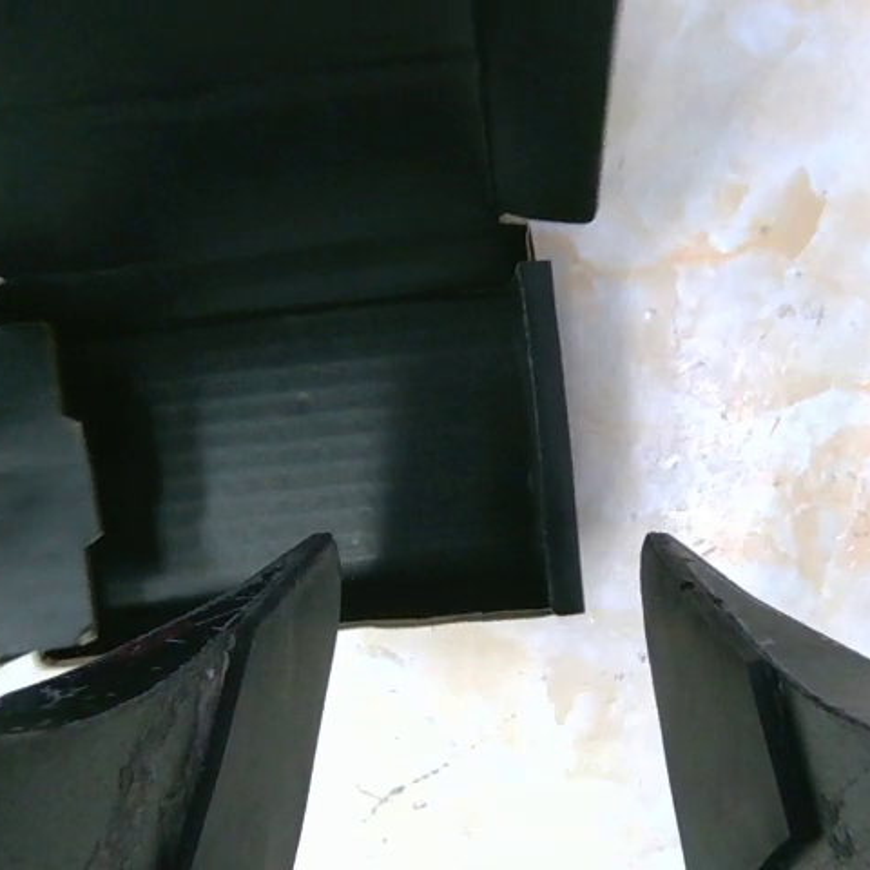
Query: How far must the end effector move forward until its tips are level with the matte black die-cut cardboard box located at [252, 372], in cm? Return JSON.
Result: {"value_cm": 6.3}
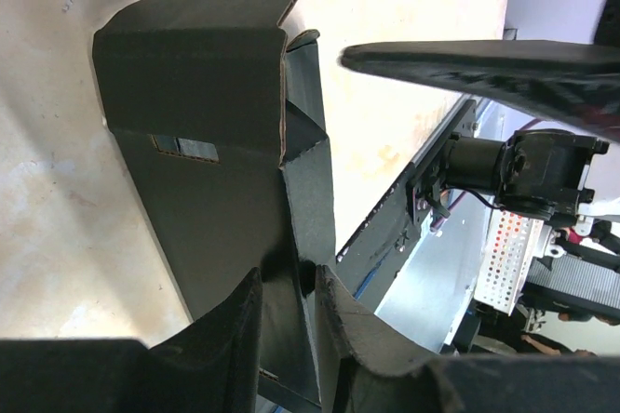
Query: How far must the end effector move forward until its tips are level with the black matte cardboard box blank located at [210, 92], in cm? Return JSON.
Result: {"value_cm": 2.2}
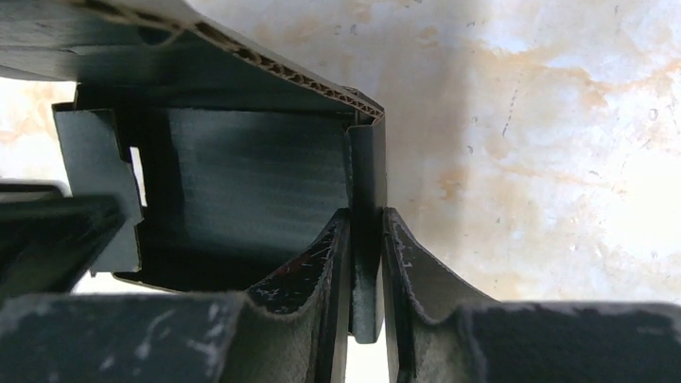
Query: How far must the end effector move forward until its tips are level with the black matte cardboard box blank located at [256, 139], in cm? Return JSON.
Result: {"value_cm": 2.5}
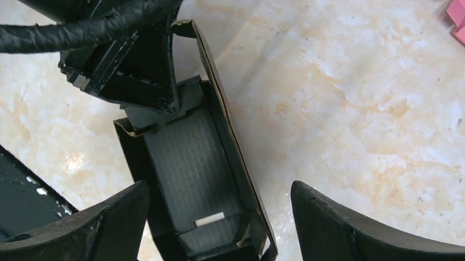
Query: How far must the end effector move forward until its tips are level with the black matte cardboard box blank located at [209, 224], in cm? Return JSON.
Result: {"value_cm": 3.3}
